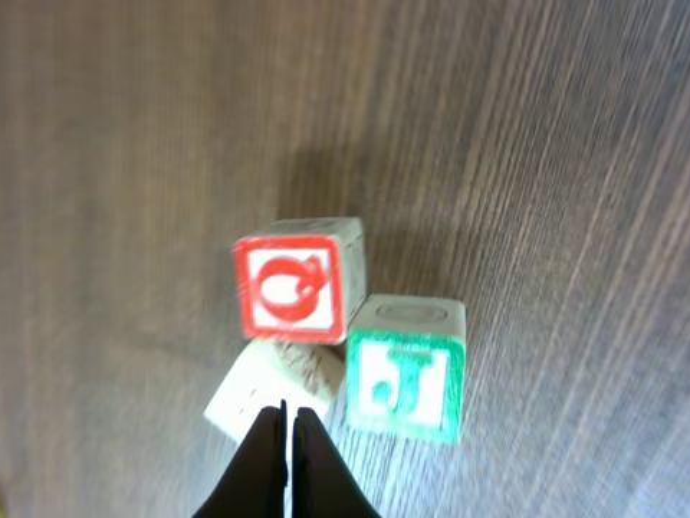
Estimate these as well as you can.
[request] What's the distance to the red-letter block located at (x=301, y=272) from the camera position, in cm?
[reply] 12.5
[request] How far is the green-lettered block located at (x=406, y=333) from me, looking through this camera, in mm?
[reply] 124
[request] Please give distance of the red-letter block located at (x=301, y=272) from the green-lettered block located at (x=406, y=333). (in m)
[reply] 0.032
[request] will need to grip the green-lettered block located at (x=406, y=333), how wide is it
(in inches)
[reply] 1.2
